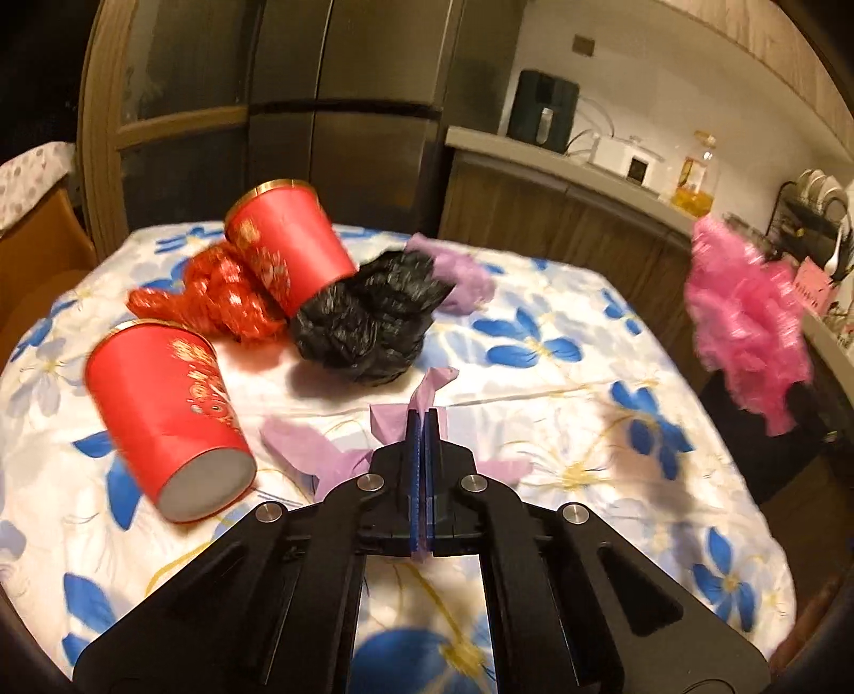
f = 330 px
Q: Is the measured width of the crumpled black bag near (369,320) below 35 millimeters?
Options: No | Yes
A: No
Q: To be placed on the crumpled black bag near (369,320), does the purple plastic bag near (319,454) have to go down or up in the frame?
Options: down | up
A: up
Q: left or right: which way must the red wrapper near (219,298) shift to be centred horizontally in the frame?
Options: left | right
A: right
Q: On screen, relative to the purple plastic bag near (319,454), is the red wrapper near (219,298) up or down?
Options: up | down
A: up
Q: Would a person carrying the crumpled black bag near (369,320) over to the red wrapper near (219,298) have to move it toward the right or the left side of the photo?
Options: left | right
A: left
